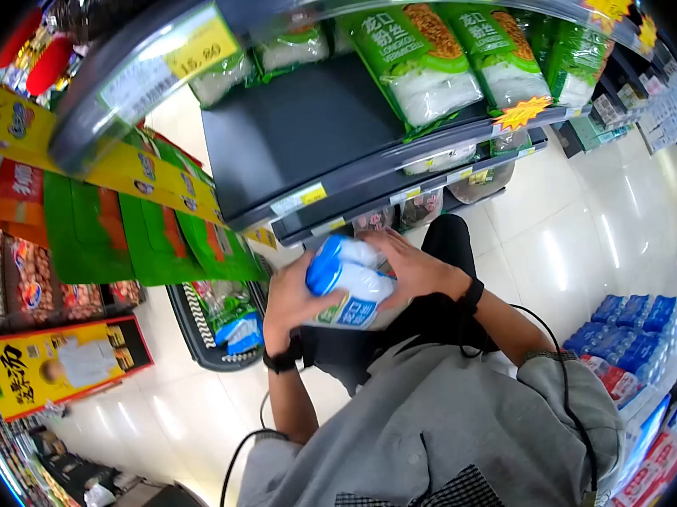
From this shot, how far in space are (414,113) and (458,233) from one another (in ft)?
1.640

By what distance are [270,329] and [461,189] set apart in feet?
2.738

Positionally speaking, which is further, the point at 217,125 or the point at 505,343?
the point at 217,125

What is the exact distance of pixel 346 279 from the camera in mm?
395

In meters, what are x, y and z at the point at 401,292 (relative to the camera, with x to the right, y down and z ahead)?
(0.105, 0.064, 0.424)

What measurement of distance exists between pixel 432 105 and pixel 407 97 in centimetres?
3.9

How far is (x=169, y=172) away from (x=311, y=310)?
0.277m

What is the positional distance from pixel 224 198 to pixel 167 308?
1278 millimetres

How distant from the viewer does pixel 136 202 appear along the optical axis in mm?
187

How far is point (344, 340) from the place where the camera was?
0.587 metres

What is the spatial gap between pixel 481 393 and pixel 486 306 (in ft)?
0.521

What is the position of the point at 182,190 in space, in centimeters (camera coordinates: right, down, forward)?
(-19.8, -8.1, 28.1)

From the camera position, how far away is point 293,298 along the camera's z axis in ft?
1.195

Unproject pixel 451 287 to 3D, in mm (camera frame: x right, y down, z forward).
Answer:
(182, 54, 387)

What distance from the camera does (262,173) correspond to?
382mm

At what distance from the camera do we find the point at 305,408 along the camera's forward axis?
0.393 meters

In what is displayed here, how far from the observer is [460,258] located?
0.679m

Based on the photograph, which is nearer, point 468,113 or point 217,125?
point 468,113

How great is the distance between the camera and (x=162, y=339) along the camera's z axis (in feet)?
4.112

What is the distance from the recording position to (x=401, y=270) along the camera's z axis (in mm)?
413
